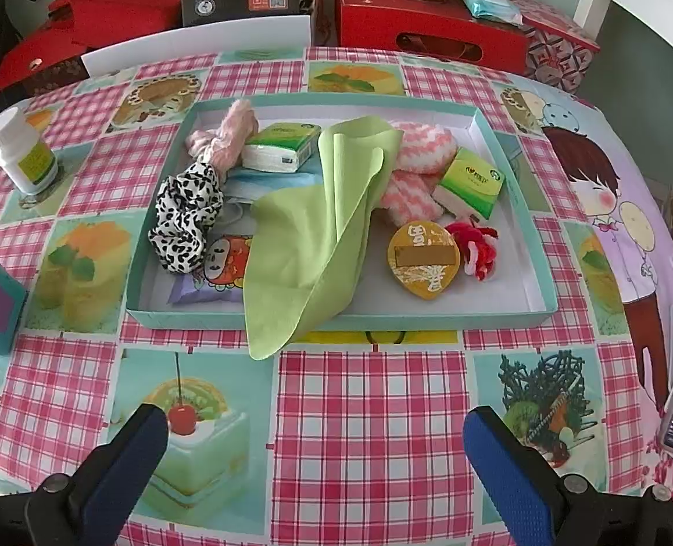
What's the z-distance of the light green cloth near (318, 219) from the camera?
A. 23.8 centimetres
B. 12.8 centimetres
A.
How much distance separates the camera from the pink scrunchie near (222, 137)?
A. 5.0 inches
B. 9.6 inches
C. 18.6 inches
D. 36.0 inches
B.
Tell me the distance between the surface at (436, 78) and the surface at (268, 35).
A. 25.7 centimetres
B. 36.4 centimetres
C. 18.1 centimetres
A.
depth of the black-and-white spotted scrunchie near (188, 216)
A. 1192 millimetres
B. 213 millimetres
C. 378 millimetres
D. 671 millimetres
B.
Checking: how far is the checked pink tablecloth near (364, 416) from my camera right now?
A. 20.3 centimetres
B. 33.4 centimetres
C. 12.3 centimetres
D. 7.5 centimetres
A.
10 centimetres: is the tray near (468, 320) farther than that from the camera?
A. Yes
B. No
A.
